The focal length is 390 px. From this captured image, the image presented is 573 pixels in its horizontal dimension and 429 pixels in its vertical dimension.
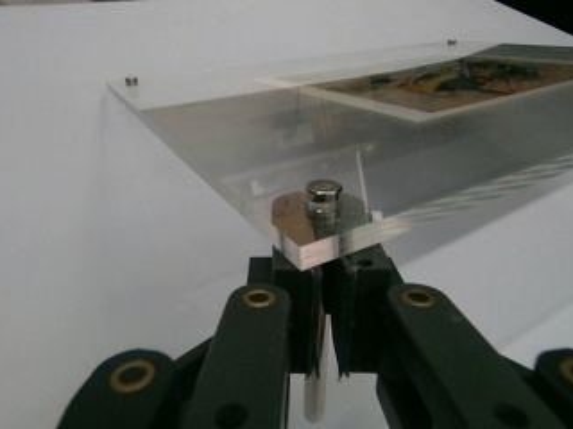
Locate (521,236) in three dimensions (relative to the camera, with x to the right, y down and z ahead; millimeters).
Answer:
(128, 12, 214)

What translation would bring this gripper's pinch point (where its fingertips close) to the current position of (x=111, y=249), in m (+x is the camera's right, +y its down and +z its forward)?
(-0.085, 0.008, 0.059)

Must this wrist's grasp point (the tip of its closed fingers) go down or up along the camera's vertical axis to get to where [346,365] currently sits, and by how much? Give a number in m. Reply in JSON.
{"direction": "down", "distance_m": 0.024}

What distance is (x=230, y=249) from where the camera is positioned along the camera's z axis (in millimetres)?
181

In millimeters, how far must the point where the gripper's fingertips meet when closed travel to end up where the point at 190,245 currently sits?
84

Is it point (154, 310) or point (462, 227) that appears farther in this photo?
point (462, 227)

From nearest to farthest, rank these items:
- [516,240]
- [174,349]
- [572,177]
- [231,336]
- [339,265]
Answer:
[231,336] → [339,265] → [174,349] → [516,240] → [572,177]

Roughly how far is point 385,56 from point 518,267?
0.785 feet

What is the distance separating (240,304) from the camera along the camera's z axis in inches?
2.76

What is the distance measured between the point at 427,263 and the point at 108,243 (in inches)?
5.95

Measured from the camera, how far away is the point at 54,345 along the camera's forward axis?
5.48 inches

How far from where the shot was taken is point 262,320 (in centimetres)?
6.6

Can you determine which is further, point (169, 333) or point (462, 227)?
point (462, 227)

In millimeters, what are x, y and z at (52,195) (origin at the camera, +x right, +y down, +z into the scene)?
(-117, -9, 190)

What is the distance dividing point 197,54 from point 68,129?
0.133m

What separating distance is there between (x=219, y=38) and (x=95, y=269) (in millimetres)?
256

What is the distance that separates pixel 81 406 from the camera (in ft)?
0.163

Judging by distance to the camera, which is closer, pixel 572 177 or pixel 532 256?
pixel 532 256

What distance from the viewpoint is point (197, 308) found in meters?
0.158

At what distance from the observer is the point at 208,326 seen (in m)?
0.153

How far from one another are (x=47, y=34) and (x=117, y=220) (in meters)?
0.224

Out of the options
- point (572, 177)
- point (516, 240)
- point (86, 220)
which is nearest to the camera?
point (86, 220)

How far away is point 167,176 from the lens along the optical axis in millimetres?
210

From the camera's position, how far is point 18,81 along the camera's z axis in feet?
0.841

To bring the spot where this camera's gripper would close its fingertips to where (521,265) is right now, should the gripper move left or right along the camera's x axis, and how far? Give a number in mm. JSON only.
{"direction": "right", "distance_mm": 113}

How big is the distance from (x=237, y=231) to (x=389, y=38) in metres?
0.308

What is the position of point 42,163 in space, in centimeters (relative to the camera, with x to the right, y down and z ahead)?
(-13.2, -2.7, 20.5)
